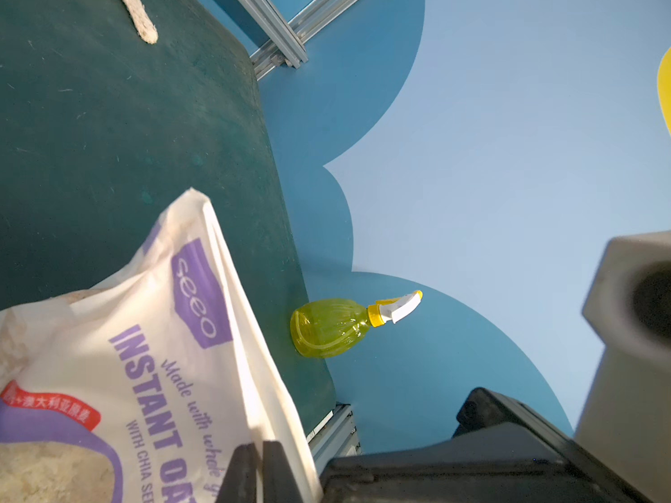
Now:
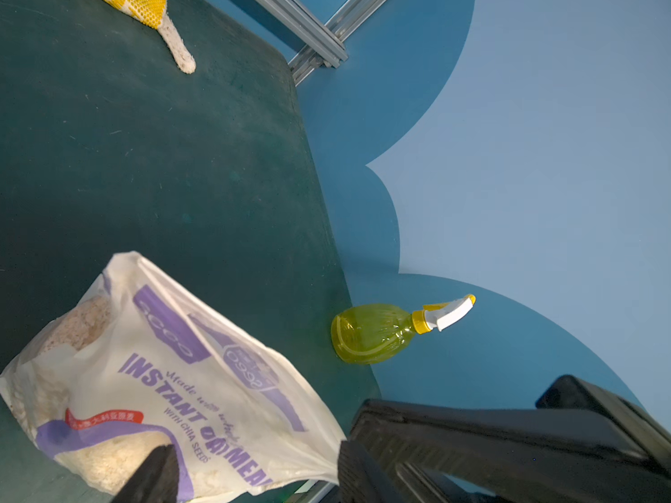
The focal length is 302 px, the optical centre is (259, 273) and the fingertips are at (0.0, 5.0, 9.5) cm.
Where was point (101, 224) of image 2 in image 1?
[46, 192]
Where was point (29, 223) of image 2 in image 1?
out of view
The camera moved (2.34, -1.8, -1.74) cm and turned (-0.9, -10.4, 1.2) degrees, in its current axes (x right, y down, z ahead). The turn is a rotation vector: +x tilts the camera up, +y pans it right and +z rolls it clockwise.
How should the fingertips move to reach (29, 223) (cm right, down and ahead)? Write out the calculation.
In image 1: out of view, so can't triangulate
Depth ≈ 24.2 cm
Right of the camera ≈ -18.5 cm
Down from the camera ≈ -3.8 cm
From the fingertips = (right, down, depth) − fingertips = (-18.5, -3.8, 24.2) − (0.0, 5.0, 9.5) = (-18.5, -8.8, 14.7) cm
Is that point where the fingertips would close? no
